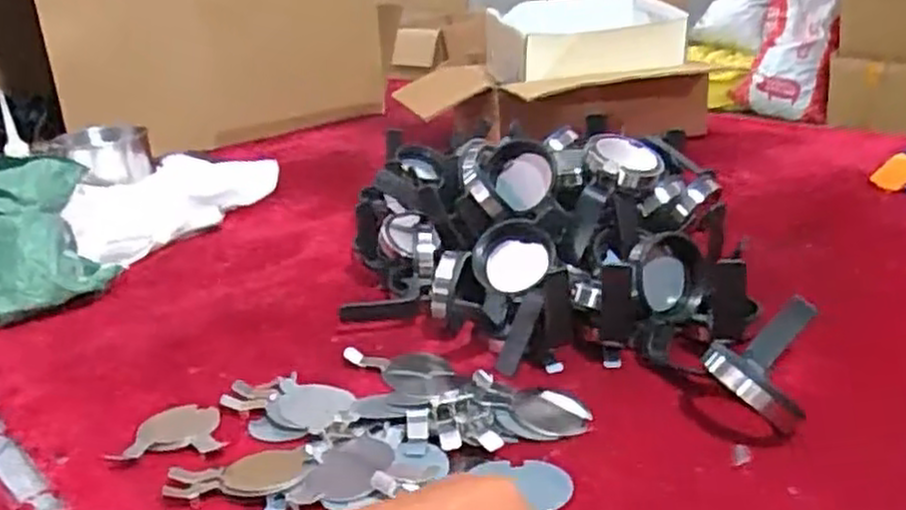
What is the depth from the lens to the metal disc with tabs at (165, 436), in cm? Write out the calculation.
Opposite edges: (106, 456), (226, 445)
Physical size parallel to the image plane ≈ 8.8 cm
Size in the image = sqrt((226 - 106)^2 + (456 - 445)^2) = 121 px
Focal length ≈ 770 px
Distance = focal length * physical size / size in the image = 770 * 8.8 / 121 = 56.0 cm
